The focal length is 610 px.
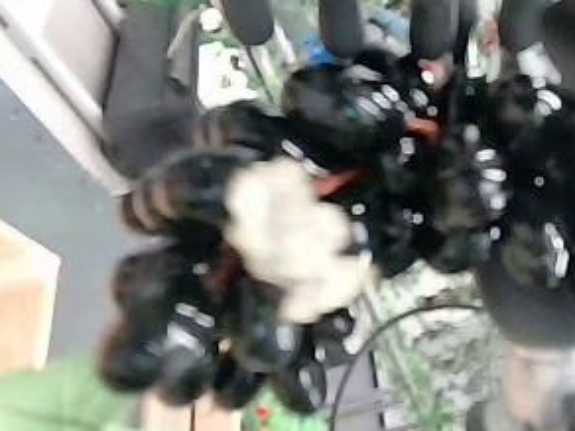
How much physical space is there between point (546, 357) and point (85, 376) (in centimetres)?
14.1

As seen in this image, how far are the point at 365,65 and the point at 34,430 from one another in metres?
0.141

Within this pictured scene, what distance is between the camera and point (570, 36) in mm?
68

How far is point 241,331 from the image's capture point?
0.161 meters

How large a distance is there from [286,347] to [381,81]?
0.080 metres

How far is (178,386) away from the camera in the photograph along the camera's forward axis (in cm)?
16.4

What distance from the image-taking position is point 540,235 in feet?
0.530

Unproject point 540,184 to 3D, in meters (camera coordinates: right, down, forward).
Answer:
(0.069, -0.009, 0.162)

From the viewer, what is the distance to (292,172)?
0.159 m

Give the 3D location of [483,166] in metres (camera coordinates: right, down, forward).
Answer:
(0.053, -0.013, 0.162)

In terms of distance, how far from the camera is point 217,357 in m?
0.168

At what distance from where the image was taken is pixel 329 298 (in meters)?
0.161

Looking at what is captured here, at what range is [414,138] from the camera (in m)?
0.175

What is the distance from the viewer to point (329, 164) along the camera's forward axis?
0.177 m

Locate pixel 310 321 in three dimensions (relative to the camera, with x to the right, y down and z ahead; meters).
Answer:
(0.006, 0.028, 0.168)

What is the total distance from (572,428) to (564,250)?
67mm
